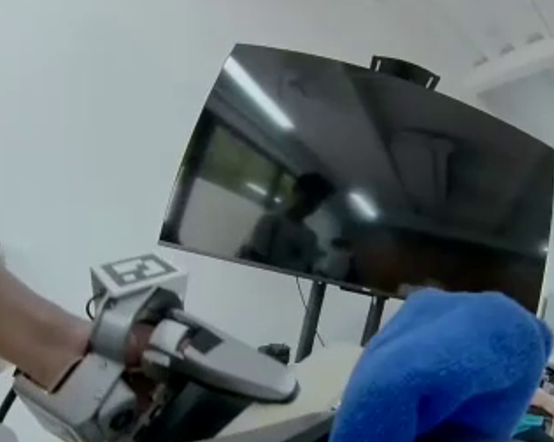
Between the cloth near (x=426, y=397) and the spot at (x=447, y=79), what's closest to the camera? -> the cloth near (x=426, y=397)
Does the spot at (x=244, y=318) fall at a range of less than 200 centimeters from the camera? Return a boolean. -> true
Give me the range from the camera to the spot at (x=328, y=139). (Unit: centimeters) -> approximately 77.5 centimeters
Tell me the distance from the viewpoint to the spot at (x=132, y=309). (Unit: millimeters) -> approximately 185 millimeters
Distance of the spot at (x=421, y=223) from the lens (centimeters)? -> approximately 67.8 centimeters
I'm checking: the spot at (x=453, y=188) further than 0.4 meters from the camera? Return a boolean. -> true
